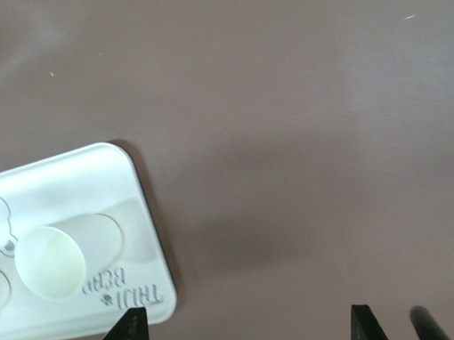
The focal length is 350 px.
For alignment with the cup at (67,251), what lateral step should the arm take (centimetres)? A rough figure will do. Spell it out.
Nineteen centimetres to the left.
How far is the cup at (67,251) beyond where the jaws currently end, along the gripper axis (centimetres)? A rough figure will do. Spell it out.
Seventeen centimetres.
